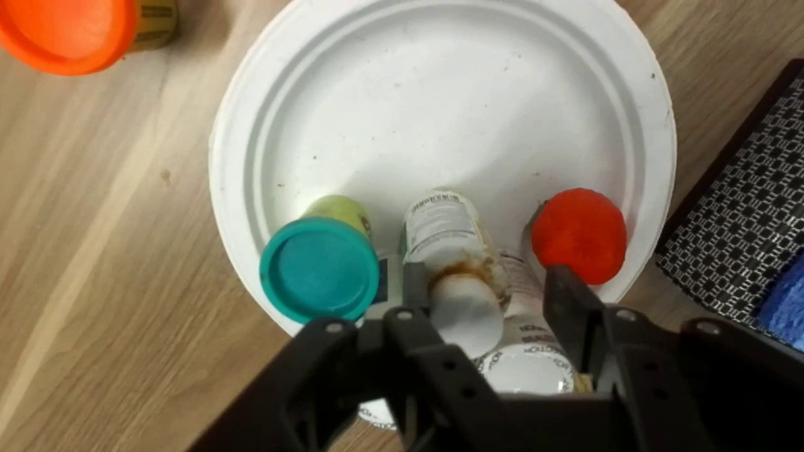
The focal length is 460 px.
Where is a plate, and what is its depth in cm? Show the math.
Position in the image: (465, 106)
Endpoints: (209, 176), (675, 128)
Size in the image = √((675 - 209)² + (176 - 128)²) = 468 px
True size ≈ 21.4 cm
Distance from the camera = focal length · true size / size in the image = 460 · 21.4 / 468 = 21.0 cm
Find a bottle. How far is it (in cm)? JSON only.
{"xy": [443, 230], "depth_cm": 18.7}
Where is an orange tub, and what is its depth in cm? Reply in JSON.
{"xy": [76, 32], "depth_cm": 16.2}
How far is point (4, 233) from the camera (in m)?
0.247
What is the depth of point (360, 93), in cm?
21.7
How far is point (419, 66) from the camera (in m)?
0.212
